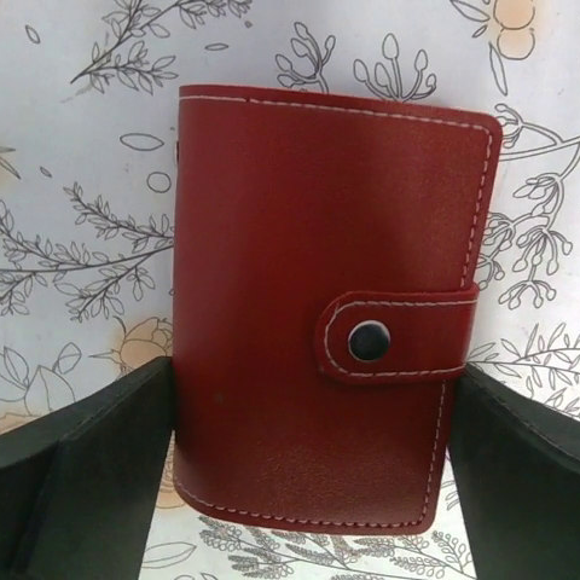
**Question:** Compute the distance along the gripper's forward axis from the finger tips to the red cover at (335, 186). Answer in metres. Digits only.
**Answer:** 0.006

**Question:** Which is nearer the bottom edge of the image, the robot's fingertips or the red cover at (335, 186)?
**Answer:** the robot's fingertips

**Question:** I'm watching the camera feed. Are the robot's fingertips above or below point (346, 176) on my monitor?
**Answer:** below

